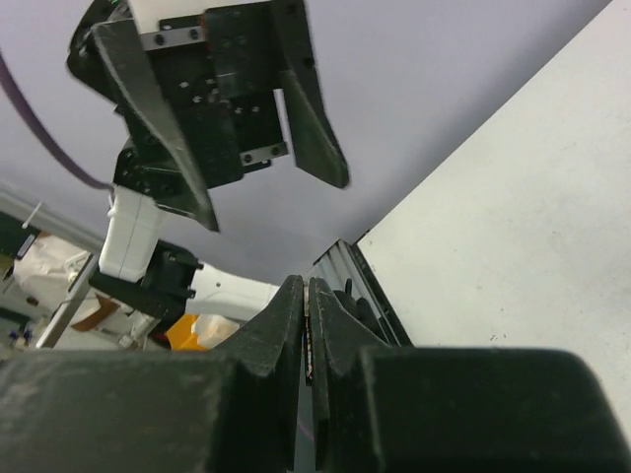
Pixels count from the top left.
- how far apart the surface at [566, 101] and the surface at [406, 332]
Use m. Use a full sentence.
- From the surface at [566, 101] to the surface at [406, 332] it is 0.473 m.
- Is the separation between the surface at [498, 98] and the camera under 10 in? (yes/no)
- No.
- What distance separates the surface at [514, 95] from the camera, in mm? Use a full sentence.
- The surface at [514, 95] sits 781 mm from the camera.
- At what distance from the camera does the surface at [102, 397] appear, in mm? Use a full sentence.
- The surface at [102, 397] sits 31 mm from the camera.
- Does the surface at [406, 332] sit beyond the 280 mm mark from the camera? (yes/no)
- Yes.
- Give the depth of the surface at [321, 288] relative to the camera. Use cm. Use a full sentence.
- Measured from the camera, the surface at [321, 288] is 12.5 cm away.
